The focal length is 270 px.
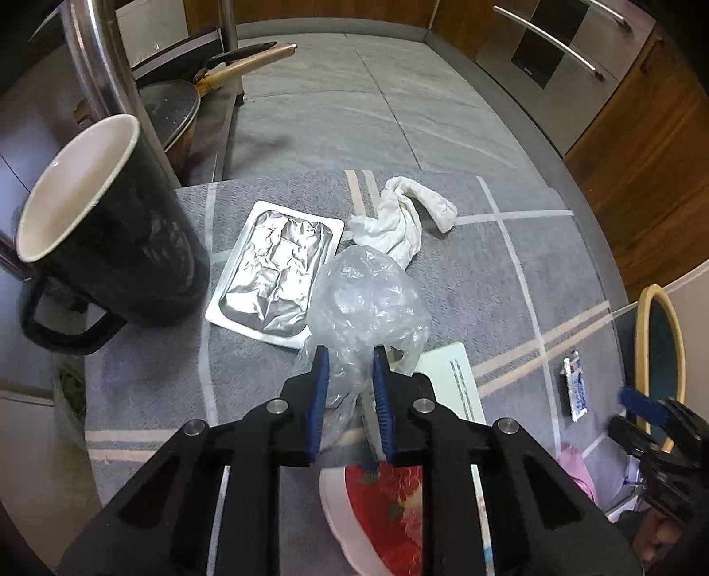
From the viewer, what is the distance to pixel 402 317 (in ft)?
0.417

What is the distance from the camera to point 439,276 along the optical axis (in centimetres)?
19.1

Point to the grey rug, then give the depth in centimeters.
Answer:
[510,283], 19.7 centimeters

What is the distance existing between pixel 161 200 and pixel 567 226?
1.196 feet

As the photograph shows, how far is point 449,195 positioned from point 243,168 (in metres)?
0.449

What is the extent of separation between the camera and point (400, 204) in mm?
188

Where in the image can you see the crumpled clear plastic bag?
[368,292]

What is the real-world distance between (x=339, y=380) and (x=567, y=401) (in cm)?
20.4

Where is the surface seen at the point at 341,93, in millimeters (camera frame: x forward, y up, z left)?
(639, 570, 27)

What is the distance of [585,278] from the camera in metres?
0.211

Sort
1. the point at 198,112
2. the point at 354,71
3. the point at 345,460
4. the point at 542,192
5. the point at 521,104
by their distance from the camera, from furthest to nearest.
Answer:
1. the point at 354,71
2. the point at 521,104
3. the point at 198,112
4. the point at 542,192
5. the point at 345,460

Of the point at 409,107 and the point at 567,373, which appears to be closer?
the point at 567,373

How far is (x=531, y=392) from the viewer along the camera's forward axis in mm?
166

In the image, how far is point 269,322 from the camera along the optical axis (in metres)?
0.159

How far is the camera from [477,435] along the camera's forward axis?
0.068m

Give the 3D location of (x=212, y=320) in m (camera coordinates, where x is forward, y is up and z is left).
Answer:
(0.155, -0.018, 0.087)

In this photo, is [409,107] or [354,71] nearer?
[409,107]

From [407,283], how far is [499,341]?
102mm

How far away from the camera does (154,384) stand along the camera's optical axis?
0.136 m
